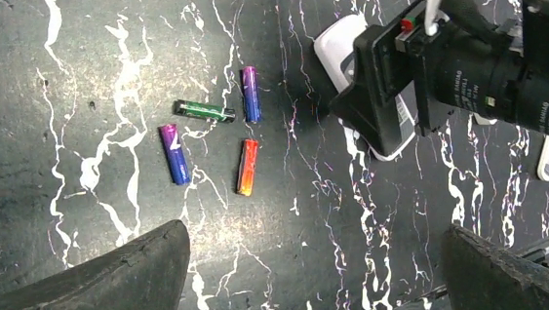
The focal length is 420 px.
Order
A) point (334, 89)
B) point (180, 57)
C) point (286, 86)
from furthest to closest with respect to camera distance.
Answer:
point (334, 89) → point (286, 86) → point (180, 57)

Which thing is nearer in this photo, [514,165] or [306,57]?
[306,57]

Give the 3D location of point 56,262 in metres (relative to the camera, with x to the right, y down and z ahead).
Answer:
(-0.137, 0.069, 0.278)

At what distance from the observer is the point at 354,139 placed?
39.4 centimetres

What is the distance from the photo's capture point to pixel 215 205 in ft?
1.078

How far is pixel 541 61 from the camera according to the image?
201 mm

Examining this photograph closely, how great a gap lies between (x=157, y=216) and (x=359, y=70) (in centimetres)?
17.4

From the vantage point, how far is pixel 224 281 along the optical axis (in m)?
0.333

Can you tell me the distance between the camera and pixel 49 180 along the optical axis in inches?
10.87

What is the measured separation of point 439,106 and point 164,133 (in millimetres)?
194

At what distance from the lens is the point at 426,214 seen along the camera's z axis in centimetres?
44.4

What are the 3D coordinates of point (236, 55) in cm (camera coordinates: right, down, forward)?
(-2.8, -7.7, 33.6)

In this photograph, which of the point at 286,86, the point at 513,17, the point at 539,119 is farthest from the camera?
the point at 513,17

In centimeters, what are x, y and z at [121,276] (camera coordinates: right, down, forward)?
(-3.6, 2.9, 10.2)

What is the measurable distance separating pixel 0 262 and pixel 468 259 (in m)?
0.266

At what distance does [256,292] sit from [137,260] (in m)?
0.251

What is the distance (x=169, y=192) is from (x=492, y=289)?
25.0cm

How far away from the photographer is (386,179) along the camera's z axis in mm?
415

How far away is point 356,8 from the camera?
1.289 ft

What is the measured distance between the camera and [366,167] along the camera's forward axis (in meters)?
0.402

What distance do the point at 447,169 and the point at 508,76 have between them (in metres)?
0.239

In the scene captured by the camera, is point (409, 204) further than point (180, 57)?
Yes

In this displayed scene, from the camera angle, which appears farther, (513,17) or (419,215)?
(513,17)
